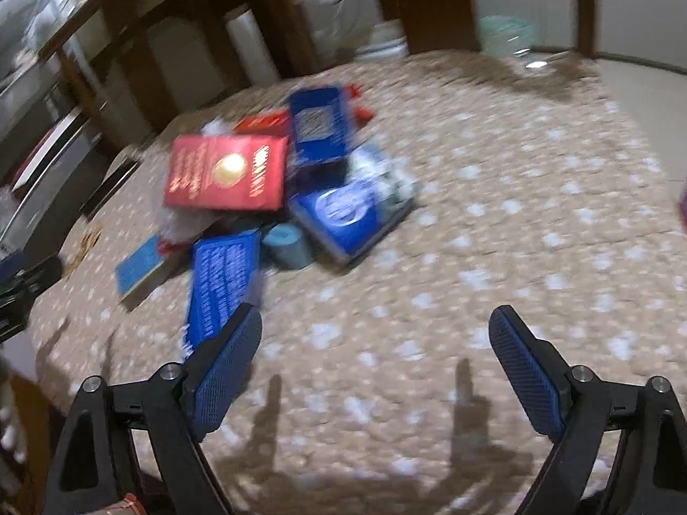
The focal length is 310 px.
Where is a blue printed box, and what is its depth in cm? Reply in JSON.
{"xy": [319, 113], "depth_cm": 17.2}
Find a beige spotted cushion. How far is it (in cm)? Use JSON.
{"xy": [378, 412], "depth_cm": 14.0}
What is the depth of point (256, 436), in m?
0.143
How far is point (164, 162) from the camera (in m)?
0.433
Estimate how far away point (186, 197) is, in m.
0.191
